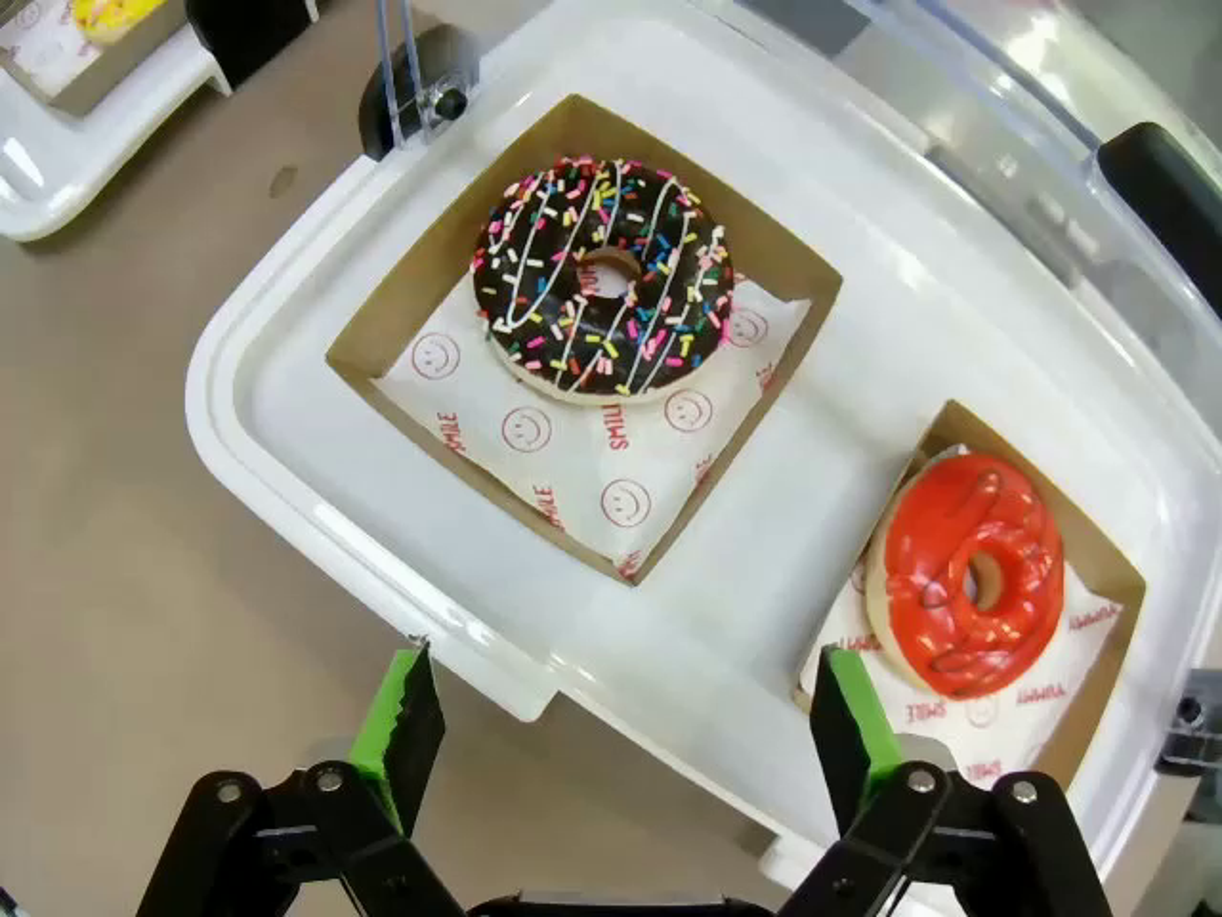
Would a ruler show the donut at <587, 348> as wider than 6 cm?

yes

What distance separates the cardboard box at <579, 128> from the camera, in centimeters? Roughly is fine.

~25 cm

If you measured straight from the cardboard box at <579, 128> to the donut at <587, 348> with a ruler, what would you get, in centimeters? Roughly is fine.

~10 cm

